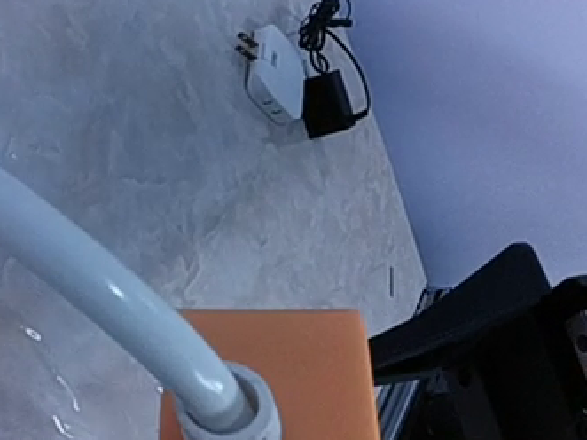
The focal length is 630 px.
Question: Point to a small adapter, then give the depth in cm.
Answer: (275, 78), 45 centimetres

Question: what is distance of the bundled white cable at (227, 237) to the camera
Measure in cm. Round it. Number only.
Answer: not found

